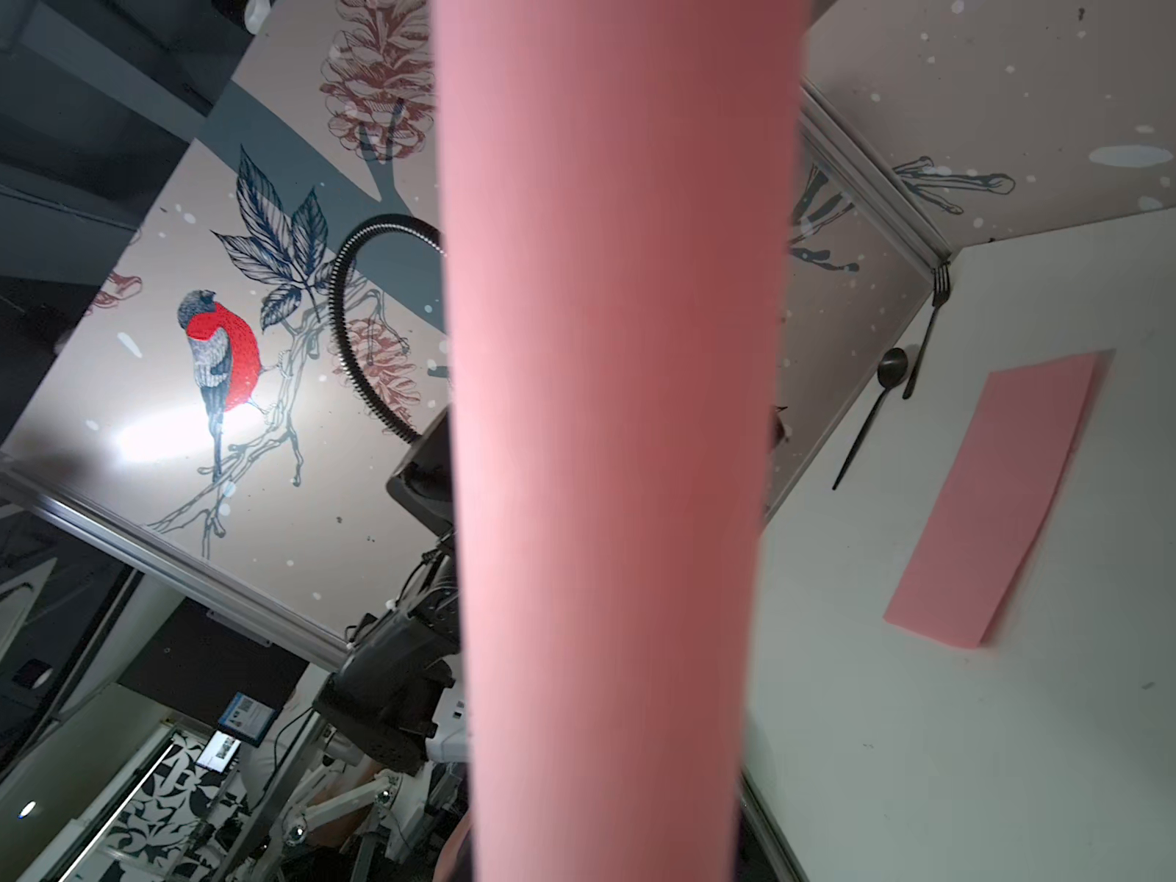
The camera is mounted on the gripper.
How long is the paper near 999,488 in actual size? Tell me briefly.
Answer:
30.1 cm end to end.
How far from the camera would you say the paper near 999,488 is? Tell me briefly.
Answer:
The depth is 49.1 cm.
